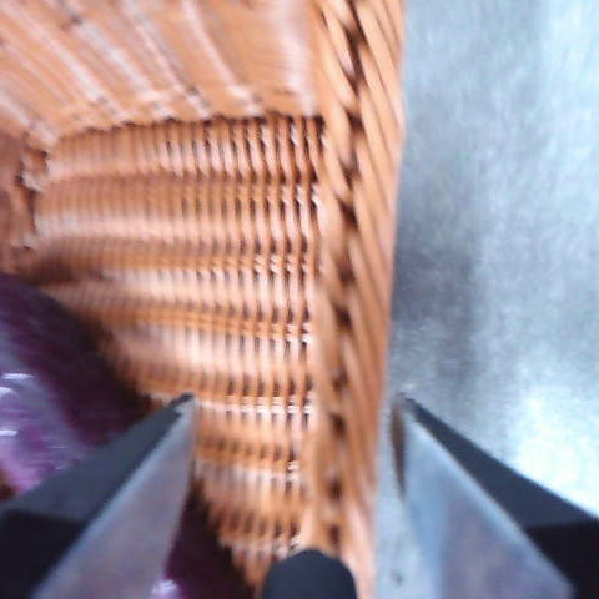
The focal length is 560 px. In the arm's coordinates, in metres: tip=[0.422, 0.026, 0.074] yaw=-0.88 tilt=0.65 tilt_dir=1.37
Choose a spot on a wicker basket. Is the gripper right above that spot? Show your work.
Wicker basket: at (181, 162)
Spot straight below the gripper: (307, 432)
Offset right in the picture ≈ -0.068 m
Offset up in the picture ≈ 0.085 m
Picture right, in the arm's axes = (cos(yaw), sin(yaw)) = (cos(-0.88), sin(-0.88)) = (0.637, -0.771)
Picture up, in the arm's axes = (-sin(yaw), cos(yaw)) = (0.771, 0.637)
Move = offset right × picture right + offset up × picture up = -0.068 × (0.637, -0.771) + 0.085 × (0.771, 0.637) = (0.022, 0.107) m
Goal = tip + move = (0.422, 0.026) + (0.022, 0.107) = (0.444, 0.133) m
Length of the move = √(0.022² + 0.107²) = 0.109 m
Lined up (within 0.02 m)? 0.109 ≥ 0.02, so no
